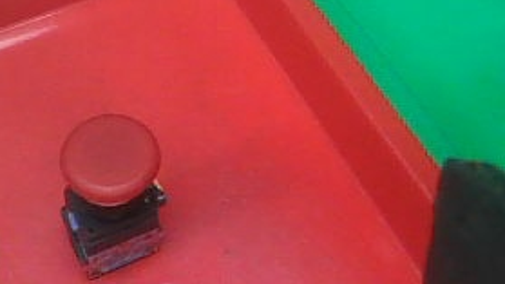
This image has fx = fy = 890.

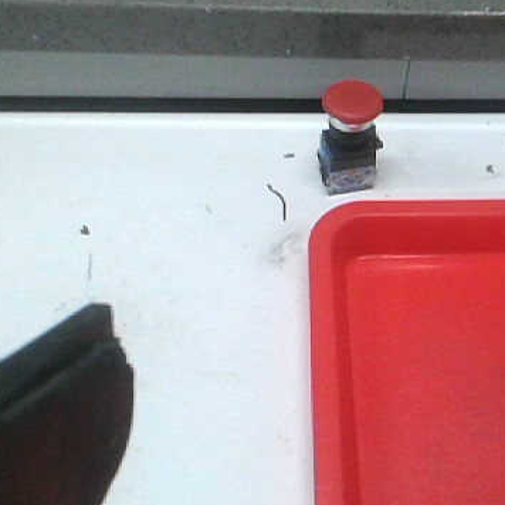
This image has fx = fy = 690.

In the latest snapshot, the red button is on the right.
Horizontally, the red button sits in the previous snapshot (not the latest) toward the left.
